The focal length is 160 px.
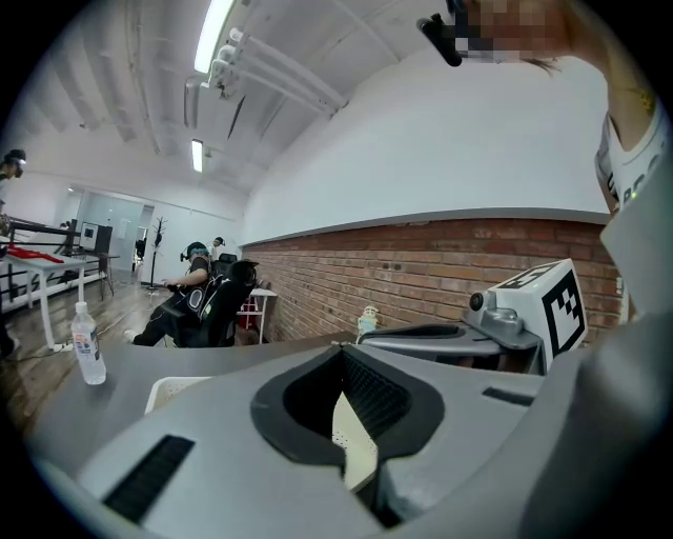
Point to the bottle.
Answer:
(88, 344)

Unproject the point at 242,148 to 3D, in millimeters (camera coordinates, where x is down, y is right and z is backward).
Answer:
(-2331, -1875, -2421)

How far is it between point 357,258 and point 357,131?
3.346ft

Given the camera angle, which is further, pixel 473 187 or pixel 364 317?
pixel 364 317

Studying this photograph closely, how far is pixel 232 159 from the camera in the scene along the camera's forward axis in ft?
9.011

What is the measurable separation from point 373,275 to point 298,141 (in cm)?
234.5

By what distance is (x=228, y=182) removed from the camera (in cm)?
368.1

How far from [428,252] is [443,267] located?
0.105 m

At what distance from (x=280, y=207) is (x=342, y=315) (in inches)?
61.03

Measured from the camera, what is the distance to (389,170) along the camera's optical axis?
2.537 feet

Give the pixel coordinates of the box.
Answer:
[352, 436]

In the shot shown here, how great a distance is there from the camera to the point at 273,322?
1.823 m

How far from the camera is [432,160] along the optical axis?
59.9 cm

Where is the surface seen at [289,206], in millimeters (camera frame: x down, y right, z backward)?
(-669, -530, -1655)

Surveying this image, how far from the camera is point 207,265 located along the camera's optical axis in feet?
3.959

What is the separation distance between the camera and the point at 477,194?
458 millimetres

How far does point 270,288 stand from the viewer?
2.020 m

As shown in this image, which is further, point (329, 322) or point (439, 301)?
point (329, 322)

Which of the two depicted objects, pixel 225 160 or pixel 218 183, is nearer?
pixel 225 160
